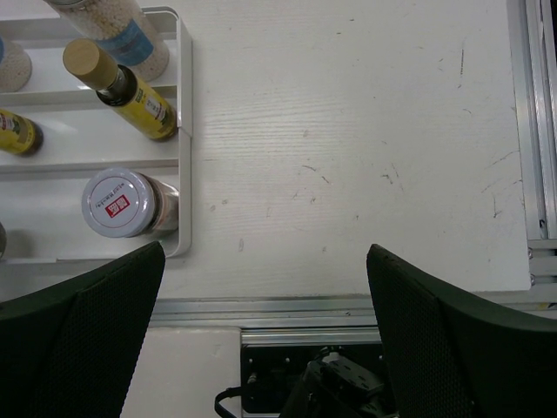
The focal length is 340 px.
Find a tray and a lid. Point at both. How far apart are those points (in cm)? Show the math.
Tray: pixel (88, 139), depth ≈ 39.2 cm
Lid: pixel (118, 198), depth ≈ 28.9 cm
Offset in the image plane ≈ 11.2 cm
Depth offset = 39.2 - 28.9 = 10.3 cm
Total distance = sqrt(offset in the image plane^2 + depth offset^2) = sqrt(11.2^2 + 10.3^2) = 15.2 cm
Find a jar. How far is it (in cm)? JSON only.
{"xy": [16, 67], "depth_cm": 38.1}
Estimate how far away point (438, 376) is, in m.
0.083
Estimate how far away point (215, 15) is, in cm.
39.9
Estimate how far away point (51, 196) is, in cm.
39.1
